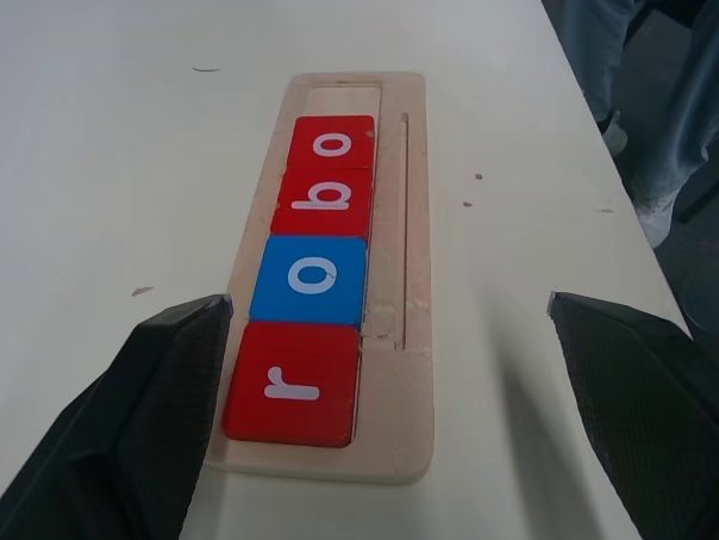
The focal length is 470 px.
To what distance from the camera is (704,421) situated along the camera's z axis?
61 mm

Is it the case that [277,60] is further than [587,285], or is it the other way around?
[277,60]

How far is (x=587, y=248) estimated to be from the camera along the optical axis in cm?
15.2

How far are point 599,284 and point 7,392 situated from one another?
17.5 cm

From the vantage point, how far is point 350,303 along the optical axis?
0.13m

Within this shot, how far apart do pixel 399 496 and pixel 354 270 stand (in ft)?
0.20

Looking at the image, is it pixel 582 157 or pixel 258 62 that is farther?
pixel 258 62

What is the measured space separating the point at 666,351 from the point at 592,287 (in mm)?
75

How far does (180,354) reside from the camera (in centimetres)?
7.5

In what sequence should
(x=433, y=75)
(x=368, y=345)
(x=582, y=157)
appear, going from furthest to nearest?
(x=433, y=75) → (x=582, y=157) → (x=368, y=345)

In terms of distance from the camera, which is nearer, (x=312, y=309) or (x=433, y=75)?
(x=312, y=309)

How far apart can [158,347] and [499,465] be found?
3.27 inches

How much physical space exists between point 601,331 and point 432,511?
5.5cm

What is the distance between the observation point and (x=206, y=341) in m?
0.09

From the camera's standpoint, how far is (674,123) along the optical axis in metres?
0.88

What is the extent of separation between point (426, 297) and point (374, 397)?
0.03 meters

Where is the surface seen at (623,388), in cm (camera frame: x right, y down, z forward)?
(4.4, 2.0, 7.8)

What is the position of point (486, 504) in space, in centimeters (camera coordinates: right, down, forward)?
(2.9, 5.4, 10.6)

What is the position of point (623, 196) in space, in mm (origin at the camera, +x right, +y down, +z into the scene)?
(94, -26, 166)

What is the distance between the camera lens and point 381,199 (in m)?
0.16

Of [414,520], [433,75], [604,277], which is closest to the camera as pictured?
[414,520]

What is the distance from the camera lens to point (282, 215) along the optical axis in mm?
152

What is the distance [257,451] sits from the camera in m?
0.11
